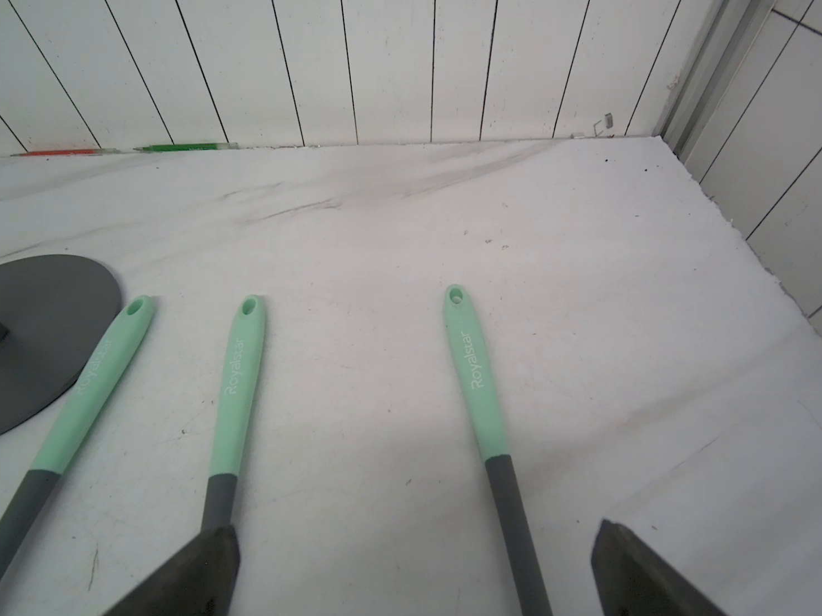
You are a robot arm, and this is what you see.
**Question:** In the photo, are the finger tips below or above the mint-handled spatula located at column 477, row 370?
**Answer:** below

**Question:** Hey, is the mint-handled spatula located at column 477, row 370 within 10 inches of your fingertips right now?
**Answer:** yep

